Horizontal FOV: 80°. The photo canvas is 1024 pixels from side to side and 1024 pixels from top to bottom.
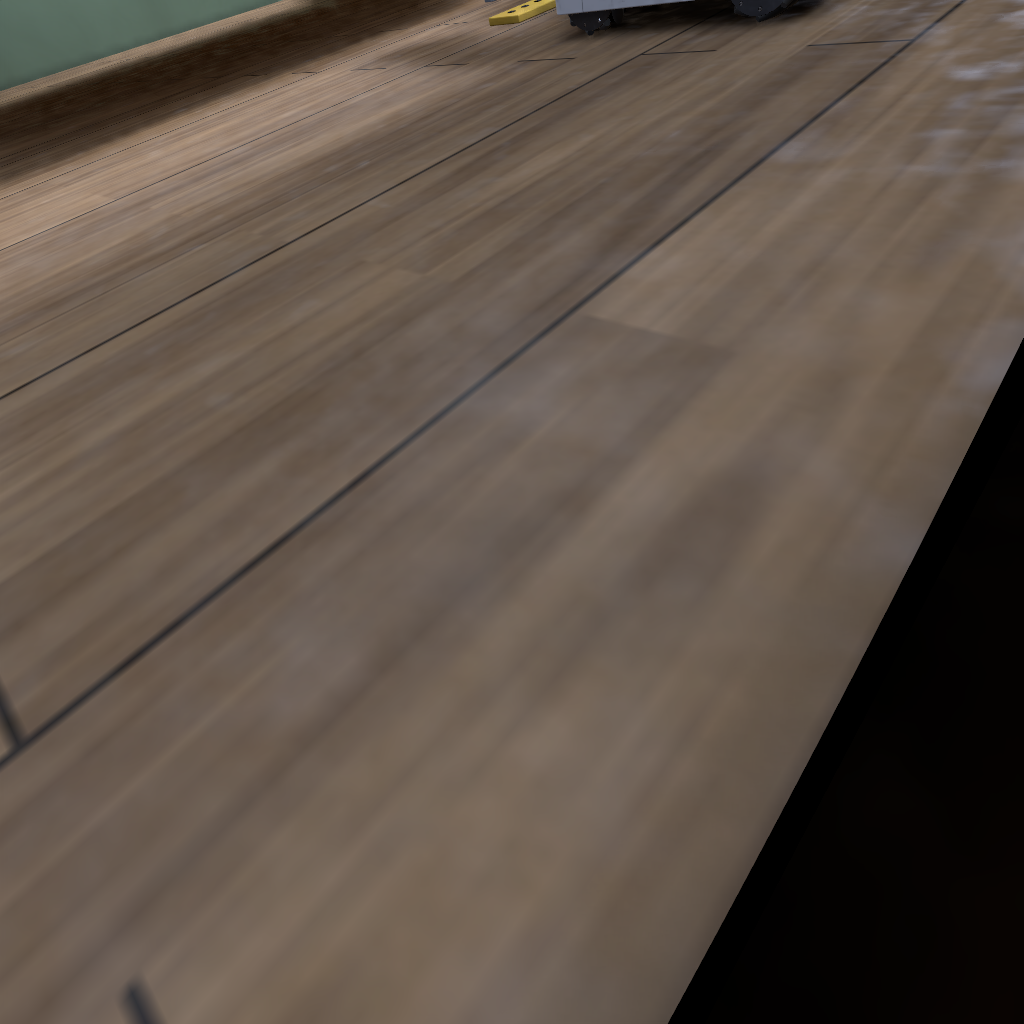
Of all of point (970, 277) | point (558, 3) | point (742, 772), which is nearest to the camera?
point (742, 772)

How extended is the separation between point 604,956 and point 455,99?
3.462 feet

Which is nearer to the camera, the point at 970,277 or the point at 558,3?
the point at 970,277

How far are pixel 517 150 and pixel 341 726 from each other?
66.4cm

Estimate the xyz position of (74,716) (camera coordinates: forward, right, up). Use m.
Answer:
(0.254, -0.184, -0.086)

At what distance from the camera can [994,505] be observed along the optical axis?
0.783 feet

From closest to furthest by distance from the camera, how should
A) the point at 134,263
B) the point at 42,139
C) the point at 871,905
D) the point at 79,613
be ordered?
the point at 871,905 → the point at 79,613 → the point at 134,263 → the point at 42,139

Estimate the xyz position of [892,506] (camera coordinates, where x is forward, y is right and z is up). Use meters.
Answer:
(0.248, 0.156, 0.002)

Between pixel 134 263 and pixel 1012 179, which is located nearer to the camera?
pixel 1012 179

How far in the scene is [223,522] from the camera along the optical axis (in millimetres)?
323

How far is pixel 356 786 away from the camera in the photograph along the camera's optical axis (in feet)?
0.69

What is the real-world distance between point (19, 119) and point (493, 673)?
255.1 centimetres

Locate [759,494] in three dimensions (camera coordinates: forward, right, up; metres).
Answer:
(0.265, 0.109, 0.008)

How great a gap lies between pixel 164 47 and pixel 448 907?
3.75 metres

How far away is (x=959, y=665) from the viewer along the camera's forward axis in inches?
7.83

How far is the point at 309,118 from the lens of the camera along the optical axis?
1018 millimetres

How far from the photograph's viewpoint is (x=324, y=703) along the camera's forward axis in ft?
0.77

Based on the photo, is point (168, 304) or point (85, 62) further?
point (85, 62)

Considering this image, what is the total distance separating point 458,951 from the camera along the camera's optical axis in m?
0.17

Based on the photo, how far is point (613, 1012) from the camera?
0.511ft

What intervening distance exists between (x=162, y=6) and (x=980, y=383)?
171.10 inches

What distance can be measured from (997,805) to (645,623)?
113 millimetres

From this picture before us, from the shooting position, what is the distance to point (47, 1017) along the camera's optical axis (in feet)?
0.59
